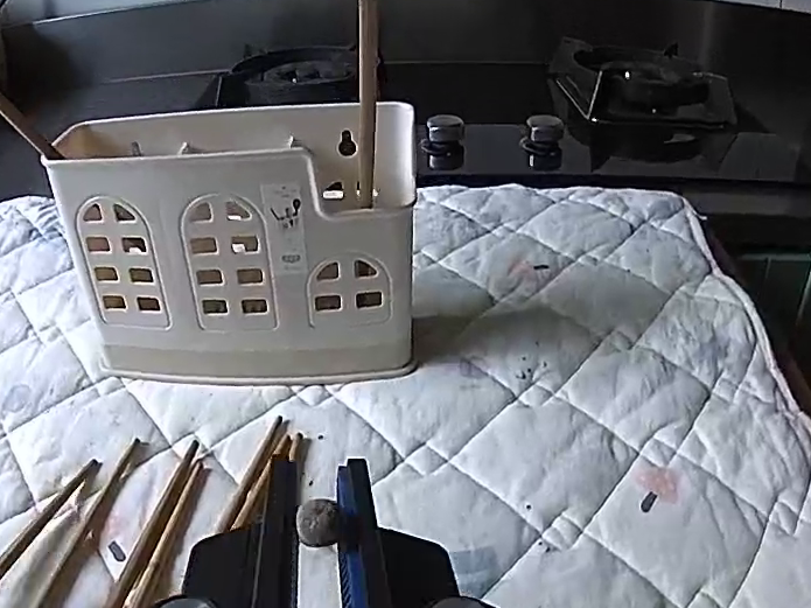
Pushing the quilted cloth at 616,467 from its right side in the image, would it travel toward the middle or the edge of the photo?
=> the middle
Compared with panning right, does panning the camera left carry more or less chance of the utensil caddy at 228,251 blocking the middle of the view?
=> more
